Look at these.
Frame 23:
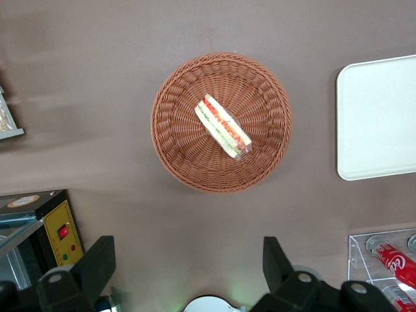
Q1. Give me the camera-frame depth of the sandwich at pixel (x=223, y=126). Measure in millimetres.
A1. Approx. 485 millimetres

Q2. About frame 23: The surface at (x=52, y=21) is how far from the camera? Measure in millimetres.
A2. Approx. 520 millimetres

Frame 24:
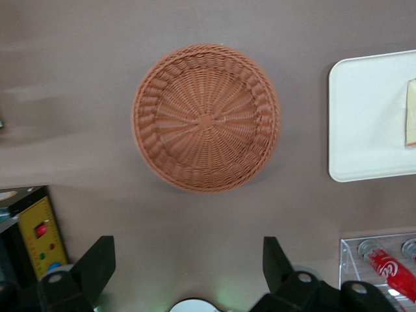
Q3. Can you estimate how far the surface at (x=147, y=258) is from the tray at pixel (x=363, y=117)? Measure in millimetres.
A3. Approx. 615 millimetres

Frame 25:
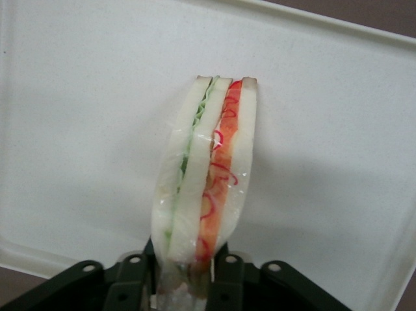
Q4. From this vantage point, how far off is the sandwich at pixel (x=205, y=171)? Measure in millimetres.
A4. Approx. 139 millimetres

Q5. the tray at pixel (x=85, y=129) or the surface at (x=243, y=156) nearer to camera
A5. The surface at (x=243, y=156)

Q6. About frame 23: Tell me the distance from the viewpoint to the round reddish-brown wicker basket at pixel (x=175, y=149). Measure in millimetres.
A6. Approx. 574 millimetres

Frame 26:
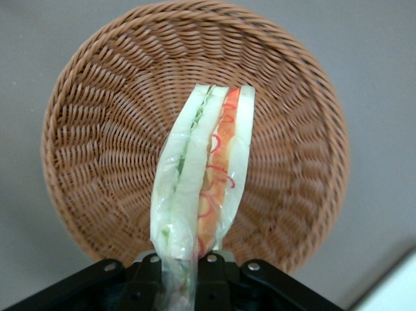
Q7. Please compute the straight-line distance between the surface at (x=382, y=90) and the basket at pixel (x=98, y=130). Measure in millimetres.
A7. Approx. 309 millimetres

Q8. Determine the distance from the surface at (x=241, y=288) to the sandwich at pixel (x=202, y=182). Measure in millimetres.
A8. Approx. 55 millimetres

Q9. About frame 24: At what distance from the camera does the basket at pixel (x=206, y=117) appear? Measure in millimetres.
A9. Approx. 536 millimetres

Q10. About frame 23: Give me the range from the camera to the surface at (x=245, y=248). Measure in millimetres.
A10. Approx. 665 millimetres

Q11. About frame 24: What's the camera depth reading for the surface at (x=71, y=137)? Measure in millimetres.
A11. Approx. 565 millimetres

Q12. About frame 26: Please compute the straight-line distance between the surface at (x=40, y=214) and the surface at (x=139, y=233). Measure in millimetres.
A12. Approx. 140 millimetres

